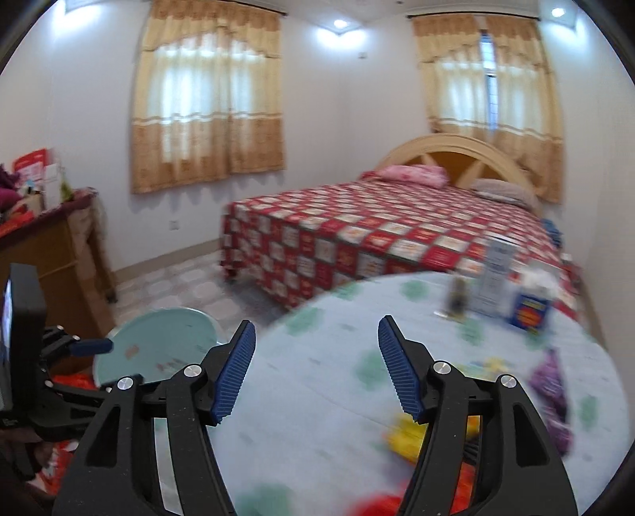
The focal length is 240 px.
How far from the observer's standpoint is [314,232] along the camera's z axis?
85.4 cm

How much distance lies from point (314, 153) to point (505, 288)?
274.2 centimetres

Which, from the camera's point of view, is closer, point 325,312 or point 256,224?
point 325,312

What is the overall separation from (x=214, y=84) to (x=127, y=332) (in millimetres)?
2187

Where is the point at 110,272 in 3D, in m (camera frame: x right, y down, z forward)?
(-1.591, 0.096, 1.427)

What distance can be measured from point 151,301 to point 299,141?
2178 millimetres

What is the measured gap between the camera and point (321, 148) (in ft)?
9.002

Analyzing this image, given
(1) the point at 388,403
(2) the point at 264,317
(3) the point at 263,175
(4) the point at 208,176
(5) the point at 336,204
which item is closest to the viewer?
(1) the point at 388,403

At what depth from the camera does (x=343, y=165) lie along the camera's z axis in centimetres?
308.0

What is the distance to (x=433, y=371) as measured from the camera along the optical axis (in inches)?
2.70

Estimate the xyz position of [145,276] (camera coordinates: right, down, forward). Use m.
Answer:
(-1.461, 0.134, 1.761)

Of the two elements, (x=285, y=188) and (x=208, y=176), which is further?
(x=285, y=188)

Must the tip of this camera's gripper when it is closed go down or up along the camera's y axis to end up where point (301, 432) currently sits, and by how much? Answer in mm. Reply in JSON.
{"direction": "down", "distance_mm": 120}

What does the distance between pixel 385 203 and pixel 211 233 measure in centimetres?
166.8

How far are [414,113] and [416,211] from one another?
189.8 centimetres

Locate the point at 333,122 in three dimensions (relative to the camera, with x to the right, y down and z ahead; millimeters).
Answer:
(244, -1743, 2735)

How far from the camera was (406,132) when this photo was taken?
7.605ft

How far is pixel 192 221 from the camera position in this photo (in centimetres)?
201.1

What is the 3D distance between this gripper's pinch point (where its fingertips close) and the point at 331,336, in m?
0.191

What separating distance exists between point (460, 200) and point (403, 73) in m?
1.816

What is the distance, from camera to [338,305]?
372 mm

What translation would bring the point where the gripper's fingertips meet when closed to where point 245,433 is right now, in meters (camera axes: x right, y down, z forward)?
(-0.062, 0.118, 0.044)

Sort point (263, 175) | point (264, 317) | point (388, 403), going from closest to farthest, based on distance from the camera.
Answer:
1. point (388, 403)
2. point (264, 317)
3. point (263, 175)

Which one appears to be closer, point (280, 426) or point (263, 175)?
point (280, 426)

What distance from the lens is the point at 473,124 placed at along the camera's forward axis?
1.766 m

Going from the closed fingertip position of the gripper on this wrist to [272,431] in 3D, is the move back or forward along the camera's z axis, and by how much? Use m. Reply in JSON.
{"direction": "forward", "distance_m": 0.051}

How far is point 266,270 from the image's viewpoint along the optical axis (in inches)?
47.39
